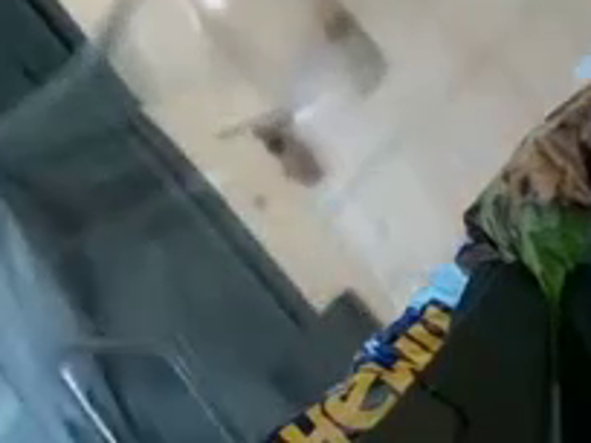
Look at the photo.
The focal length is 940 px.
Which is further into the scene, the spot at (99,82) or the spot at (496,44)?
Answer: The spot at (99,82)
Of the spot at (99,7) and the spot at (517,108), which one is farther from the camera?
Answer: The spot at (99,7)
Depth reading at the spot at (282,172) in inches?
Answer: 12.2 in
